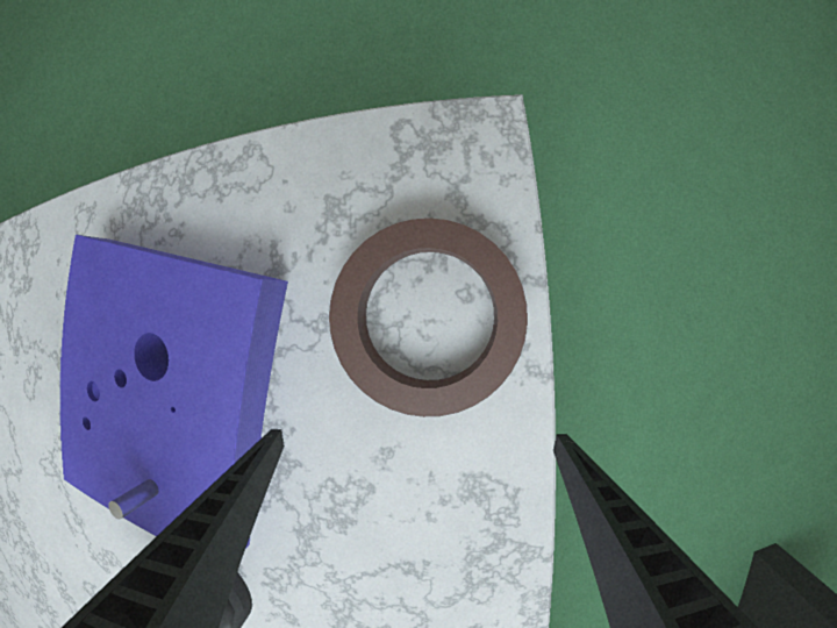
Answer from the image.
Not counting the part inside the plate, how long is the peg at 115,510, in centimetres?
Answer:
4.0
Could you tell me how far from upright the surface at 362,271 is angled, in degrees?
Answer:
90
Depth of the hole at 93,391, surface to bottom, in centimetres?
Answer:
0.6
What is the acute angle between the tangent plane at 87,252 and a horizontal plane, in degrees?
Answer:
0
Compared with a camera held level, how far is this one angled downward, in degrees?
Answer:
84
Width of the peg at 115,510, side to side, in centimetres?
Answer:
1.3
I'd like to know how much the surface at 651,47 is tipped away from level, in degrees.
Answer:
0
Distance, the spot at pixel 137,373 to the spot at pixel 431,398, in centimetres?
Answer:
18.8
